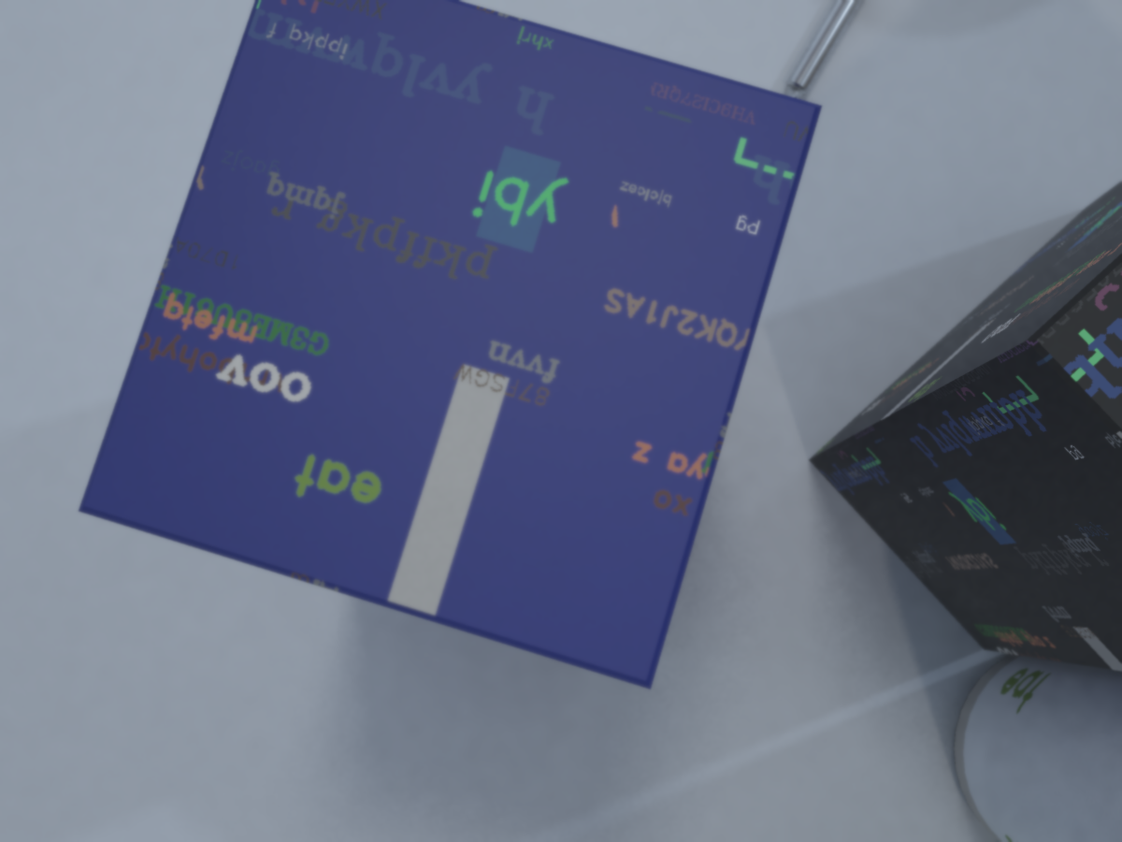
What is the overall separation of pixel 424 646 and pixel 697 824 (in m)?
0.080

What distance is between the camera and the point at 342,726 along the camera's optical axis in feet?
1.128

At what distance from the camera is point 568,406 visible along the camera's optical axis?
0.506 feet

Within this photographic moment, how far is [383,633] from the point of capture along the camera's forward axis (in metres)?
0.346

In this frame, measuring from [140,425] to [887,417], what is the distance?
0.152 metres

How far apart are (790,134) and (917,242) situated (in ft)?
0.690

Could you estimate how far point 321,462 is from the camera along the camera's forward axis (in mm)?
154

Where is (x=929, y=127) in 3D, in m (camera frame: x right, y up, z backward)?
(0.096, 0.076, -0.360)

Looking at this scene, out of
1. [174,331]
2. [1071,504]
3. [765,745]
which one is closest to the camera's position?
[174,331]

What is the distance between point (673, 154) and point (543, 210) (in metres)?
0.016

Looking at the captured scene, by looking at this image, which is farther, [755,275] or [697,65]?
[697,65]

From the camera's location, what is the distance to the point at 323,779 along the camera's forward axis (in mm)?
342

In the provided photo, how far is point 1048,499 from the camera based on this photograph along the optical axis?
0.219 meters

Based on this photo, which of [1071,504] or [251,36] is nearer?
[251,36]

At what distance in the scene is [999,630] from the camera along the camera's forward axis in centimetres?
31.4

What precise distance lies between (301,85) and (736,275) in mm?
54

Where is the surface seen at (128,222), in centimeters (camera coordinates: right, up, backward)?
(-11.2, 5.2, -36.0)

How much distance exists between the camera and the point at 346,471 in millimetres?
154

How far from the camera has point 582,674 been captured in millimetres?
345

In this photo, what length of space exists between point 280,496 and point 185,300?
2.5cm

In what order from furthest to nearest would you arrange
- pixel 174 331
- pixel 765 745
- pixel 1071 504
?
1. pixel 765 745
2. pixel 1071 504
3. pixel 174 331

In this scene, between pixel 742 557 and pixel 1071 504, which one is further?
pixel 742 557

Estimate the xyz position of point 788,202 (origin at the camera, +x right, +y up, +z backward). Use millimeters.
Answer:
(26, 25, -157)
